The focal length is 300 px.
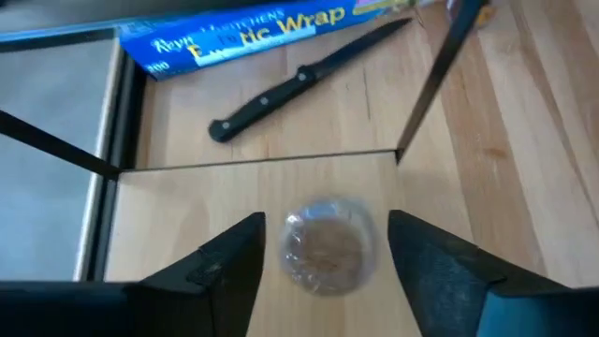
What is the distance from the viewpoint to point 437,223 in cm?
22.9

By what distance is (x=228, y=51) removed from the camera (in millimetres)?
288

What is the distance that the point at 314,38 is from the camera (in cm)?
29.5

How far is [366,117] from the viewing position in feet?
0.863

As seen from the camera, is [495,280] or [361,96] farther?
[361,96]

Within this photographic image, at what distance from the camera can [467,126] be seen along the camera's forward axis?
0.249m

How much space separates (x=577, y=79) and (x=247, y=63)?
0.943 ft

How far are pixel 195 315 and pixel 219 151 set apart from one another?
0.236 metres

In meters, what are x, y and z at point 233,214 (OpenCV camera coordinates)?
(-0.046, 0.030, 0.205)

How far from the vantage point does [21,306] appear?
35 millimetres

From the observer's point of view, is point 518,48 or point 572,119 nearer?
point 572,119

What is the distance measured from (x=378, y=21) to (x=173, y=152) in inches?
9.06

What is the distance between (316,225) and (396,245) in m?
0.100

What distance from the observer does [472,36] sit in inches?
10.77

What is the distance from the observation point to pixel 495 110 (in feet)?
0.819

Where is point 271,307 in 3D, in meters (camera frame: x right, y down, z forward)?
(-0.018, 0.083, 0.183)

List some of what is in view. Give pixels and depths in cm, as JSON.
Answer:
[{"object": "black-handled knife", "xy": [299, 80], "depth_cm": 27.2}]
